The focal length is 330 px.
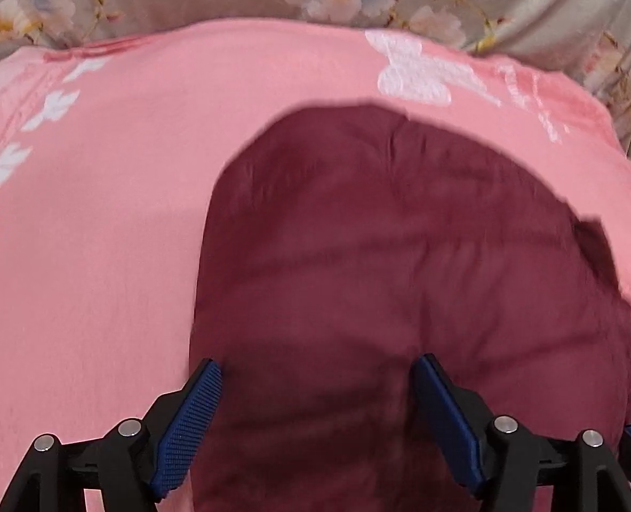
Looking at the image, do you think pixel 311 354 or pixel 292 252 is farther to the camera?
pixel 292 252

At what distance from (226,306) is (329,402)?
0.196 ft

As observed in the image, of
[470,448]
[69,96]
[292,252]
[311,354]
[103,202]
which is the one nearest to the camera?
[470,448]

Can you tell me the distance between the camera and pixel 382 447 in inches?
3.85

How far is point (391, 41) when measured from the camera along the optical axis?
509 mm

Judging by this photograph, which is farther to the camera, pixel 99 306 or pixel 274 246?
pixel 99 306

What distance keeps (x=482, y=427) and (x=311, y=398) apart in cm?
6.0

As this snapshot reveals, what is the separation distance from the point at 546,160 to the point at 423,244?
34.9cm

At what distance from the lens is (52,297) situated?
18.4 centimetres

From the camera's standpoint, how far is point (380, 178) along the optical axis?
0.164 meters

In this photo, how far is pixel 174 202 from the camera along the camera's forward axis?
24.5 centimetres

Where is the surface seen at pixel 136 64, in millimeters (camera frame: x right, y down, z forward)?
(-298, -326, 422)

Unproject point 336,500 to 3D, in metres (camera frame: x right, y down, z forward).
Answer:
(0.007, 0.082, 0.088)

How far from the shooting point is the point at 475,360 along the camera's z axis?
113mm

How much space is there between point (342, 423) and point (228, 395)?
0.144 feet

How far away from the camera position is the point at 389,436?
0.328 feet

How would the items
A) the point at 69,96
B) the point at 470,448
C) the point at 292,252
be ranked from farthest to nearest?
the point at 69,96
the point at 292,252
the point at 470,448

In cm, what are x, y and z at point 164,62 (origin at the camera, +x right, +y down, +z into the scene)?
(-23.9, -31.1, 41.5)

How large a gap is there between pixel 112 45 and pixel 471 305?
74.7 cm

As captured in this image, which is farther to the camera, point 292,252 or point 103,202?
point 103,202

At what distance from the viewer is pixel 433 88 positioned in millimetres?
411

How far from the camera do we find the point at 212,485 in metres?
0.098

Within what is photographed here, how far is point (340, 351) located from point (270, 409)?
33 mm
